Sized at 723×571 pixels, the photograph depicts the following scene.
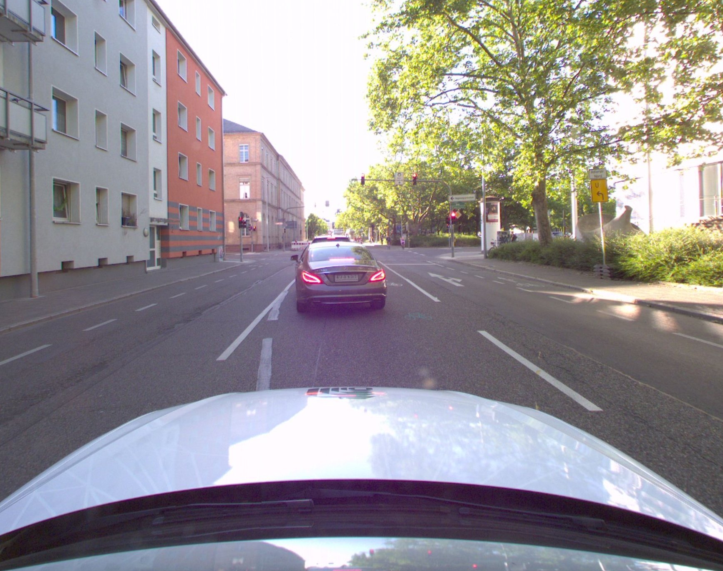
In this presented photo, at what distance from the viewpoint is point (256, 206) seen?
4502cm

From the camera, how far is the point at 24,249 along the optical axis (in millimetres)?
10284

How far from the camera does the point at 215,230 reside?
26886 millimetres

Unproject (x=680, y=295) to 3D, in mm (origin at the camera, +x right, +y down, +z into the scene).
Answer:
(7165, 153, 9784)

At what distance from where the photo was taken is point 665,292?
1024cm

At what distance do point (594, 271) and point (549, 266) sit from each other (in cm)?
294

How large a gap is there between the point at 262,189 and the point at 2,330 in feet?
131

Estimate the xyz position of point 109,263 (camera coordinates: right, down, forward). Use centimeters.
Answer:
(-932, -82, 1431)

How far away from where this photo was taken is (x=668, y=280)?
11.5 metres

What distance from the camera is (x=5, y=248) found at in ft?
31.7

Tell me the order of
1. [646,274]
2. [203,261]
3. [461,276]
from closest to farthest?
[646,274]
[461,276]
[203,261]

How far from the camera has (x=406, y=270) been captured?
18713 millimetres

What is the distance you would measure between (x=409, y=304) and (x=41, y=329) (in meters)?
7.27

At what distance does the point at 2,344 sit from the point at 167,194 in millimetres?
14450

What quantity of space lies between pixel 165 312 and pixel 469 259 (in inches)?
784

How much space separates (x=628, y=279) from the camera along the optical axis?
12929 millimetres

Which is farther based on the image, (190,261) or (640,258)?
(190,261)

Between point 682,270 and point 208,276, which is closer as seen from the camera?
point 682,270

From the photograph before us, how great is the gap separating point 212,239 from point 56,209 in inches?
561

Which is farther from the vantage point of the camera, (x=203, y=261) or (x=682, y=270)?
(x=203, y=261)

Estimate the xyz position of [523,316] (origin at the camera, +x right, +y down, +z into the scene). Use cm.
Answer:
(298, 54, 791)

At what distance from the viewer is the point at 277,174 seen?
5597 cm

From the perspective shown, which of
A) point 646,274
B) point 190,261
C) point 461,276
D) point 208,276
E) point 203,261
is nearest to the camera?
point 646,274
